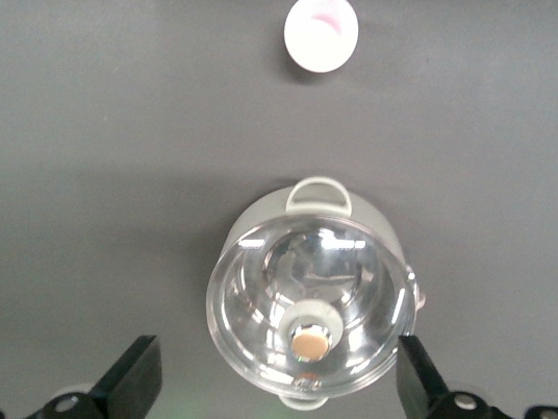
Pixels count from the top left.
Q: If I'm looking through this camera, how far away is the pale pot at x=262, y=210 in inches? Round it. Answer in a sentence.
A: The pale pot at x=262, y=210 sits 19 in from the camera.
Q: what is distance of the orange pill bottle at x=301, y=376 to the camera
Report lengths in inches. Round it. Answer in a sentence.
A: This photo doesn't show any orange pill bottle.
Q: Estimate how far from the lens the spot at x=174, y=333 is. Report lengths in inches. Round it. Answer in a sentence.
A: Seen from the camera, the spot at x=174, y=333 lies at a depth of 25 in.
